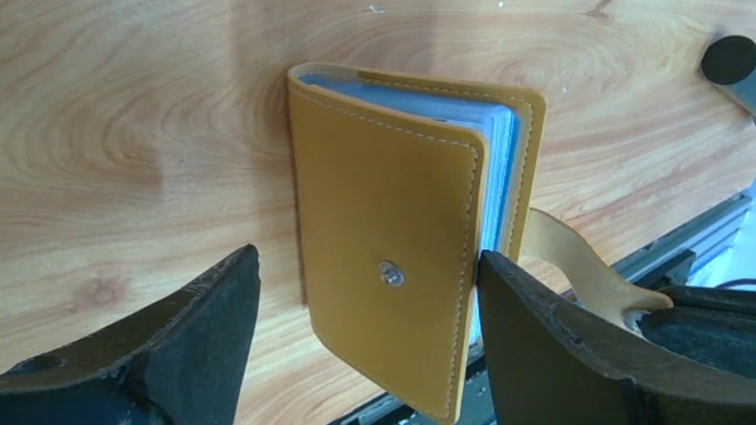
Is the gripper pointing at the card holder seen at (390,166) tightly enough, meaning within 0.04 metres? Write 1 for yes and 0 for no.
1

